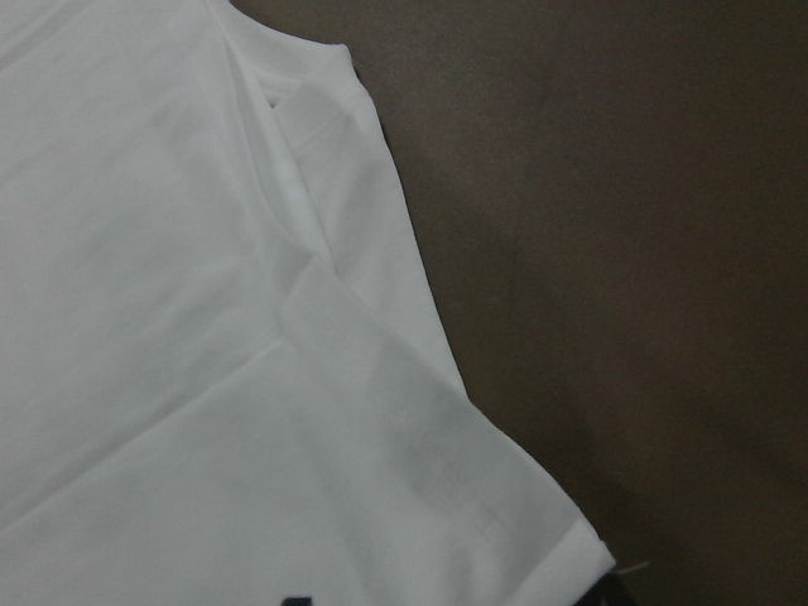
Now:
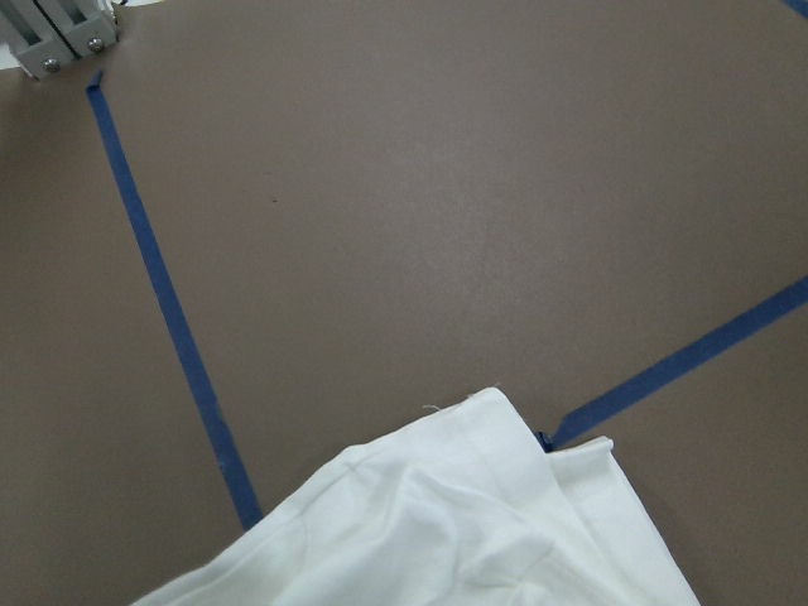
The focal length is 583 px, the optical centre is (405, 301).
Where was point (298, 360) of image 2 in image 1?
out of view
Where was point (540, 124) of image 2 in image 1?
out of view
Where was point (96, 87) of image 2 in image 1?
out of view
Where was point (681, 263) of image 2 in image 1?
out of view
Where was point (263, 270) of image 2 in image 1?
out of view
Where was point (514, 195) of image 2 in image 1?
out of view
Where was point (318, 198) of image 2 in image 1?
out of view
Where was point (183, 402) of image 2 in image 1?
out of view
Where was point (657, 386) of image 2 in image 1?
out of view
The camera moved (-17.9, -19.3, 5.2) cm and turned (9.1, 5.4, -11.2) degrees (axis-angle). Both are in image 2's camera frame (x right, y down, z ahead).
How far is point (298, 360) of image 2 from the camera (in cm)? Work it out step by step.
Match in image 1: out of view, so can't triangulate
Estimated depth: about 28.5 cm
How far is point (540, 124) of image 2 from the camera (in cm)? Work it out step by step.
Match in image 1: out of view, so can't triangulate
Estimated depth: about 33.0 cm
